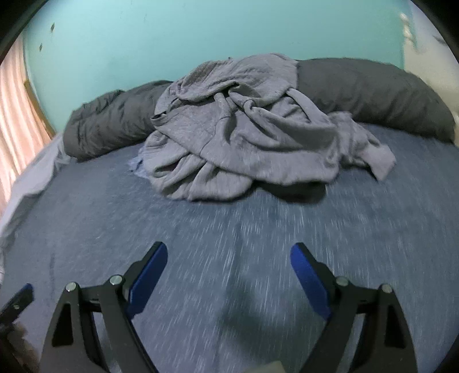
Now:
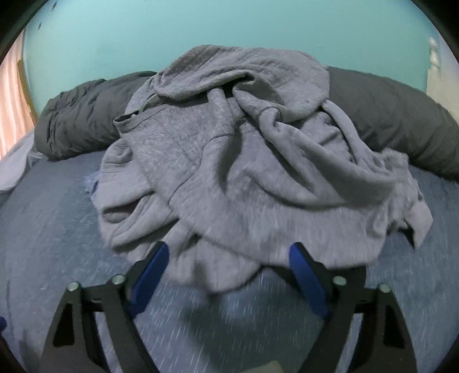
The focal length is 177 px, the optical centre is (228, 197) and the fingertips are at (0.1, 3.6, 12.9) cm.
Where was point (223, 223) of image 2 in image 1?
[229, 158]
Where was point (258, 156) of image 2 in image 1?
[245, 126]
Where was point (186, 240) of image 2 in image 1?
[211, 171]
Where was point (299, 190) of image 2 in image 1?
[269, 140]
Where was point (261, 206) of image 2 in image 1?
[250, 151]
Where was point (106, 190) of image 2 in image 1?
[153, 161]
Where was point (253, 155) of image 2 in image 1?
[242, 126]
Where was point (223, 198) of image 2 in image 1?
[228, 148]
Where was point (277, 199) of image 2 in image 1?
[258, 147]
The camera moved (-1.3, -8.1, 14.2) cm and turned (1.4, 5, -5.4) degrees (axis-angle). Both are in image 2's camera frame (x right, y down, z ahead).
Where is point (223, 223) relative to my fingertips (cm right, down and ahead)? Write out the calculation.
Match in image 1: (229, 158)
Lens distortion: small
With the camera's turn undone = (229, 158) rotated by (-1.4, -5, 5.4) degrees = (217, 162)
Shift in y = 162 − 223 = -61 px
Pixels from centre = 162 − 197 = -35 px
Depth = (focal length × move down − pixels from centre × move ahead) ÷ shift = (177 × (-8.1) − (-35) × 14.2) ÷ (-61) = (-1433.7 − (-497)) ÷ (-61) = -936.7 ÷ (-61) = 15.4 cm
Right of the camera = (x − centre x) × depth ÷ focal length = (223 − 228) × 15.4 ÷ 177 = -0.4 cm
Down from the camera = (y − centre y) × depth ÷ focal length = (223 − 197) × 15.4 ÷ 177 = 2.3 cm
From the fingertips = (right, down, depth) − fingertips = (-0.4, 2.3, 15.4) − (0.1, 3.6, 12.9) = (-0.5, -1.3, 2.5) cm
Would the fingertips close on that exact spot? no
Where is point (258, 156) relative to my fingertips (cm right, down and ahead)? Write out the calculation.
Match in image 1: (245, 126)
Lens distortion: too large to triangulate
Depth by eye ≈ 17.2 cm
Right of the camera = (x − centre x) × depth ÷ focal length = (258 − 228) × 17.2 ÷ 177 = 2.9 cm
Down from the camera = (y − centre y) × depth ÷ focal length = (156 − 197) × 17.2 ÷ 177 = -4.0 cm
From the fingertips = (right, down, depth) − fingertips = (2.9, -4.0, 17.2) − (0.1, 3.6, 12.9) = (2.8, -7.6, 4.3) cm
Would the fingertips close on that exact spot? no
